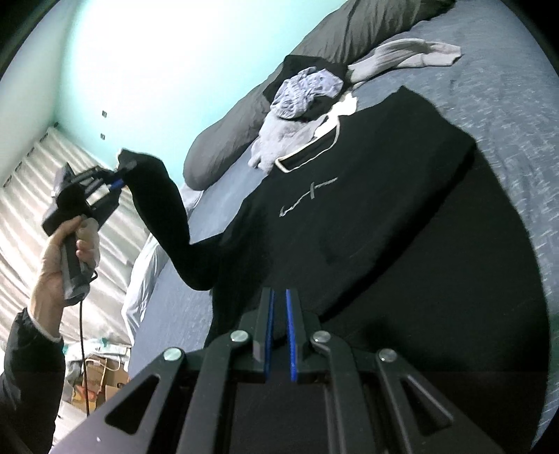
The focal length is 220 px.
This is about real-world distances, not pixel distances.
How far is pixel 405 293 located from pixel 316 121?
44.3cm

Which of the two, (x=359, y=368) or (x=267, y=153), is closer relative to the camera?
(x=359, y=368)

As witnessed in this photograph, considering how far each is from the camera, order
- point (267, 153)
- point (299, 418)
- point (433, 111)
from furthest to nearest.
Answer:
point (267, 153), point (433, 111), point (299, 418)

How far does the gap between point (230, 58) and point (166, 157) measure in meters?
0.967

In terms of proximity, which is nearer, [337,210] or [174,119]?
[337,210]

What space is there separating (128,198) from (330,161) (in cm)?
218.6

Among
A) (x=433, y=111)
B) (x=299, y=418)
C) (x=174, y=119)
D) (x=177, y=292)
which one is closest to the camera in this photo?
(x=299, y=418)

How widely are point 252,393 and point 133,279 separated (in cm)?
117.6

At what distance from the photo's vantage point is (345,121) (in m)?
0.329

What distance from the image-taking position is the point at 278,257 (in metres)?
0.283

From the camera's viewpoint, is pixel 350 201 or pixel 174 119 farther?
pixel 174 119

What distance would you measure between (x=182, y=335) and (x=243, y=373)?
0.454 metres

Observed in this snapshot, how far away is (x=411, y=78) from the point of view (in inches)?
10.34

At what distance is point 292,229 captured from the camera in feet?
0.953

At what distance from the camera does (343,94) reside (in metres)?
0.441

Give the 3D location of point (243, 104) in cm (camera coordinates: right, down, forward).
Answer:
(-17.4, -66.5, 88.9)

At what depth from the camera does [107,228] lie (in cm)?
152.2

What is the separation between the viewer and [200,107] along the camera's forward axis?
1096 millimetres

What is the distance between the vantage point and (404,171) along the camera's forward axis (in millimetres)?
171

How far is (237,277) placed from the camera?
0.347m

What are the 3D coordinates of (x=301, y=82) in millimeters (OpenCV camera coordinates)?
(63, -438, 479)

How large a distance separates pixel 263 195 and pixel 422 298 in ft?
1.212

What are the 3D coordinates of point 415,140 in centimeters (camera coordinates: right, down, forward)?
(13.7, -10.0, 16.8)
